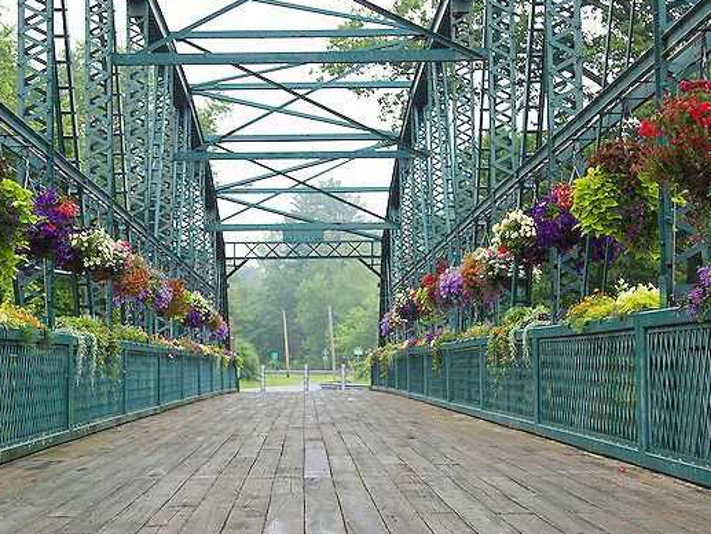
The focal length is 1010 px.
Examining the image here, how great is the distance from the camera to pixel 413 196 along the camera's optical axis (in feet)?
99.4

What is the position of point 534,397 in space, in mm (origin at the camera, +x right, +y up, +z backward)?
(1821, -1328, -10494)

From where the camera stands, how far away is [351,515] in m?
5.16

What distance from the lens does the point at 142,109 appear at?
23466 millimetres

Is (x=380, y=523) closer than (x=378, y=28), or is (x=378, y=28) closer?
(x=380, y=523)

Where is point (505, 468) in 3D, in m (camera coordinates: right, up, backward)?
(1.05, -1.42, -7.25)

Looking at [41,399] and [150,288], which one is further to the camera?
[150,288]

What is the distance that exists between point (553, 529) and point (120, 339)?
9670mm

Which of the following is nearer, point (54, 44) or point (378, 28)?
point (54, 44)

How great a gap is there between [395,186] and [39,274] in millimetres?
26193

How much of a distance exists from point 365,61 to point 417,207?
30.5ft

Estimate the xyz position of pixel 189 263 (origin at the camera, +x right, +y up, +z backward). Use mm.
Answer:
(-4802, 100, -28813)

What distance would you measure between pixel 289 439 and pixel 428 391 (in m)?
9.99

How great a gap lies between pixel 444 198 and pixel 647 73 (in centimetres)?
1422

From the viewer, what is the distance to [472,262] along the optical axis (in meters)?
13.4

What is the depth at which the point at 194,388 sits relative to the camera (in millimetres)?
23202

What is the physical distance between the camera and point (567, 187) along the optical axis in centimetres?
1006

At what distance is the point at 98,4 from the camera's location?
58.5ft

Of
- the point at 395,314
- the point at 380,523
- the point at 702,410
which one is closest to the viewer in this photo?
the point at 380,523

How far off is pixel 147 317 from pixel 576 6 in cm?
929

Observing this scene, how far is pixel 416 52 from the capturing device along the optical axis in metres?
20.6

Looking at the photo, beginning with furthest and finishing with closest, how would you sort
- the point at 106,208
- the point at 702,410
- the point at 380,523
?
1. the point at 106,208
2. the point at 702,410
3. the point at 380,523

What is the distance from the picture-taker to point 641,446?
7166 mm
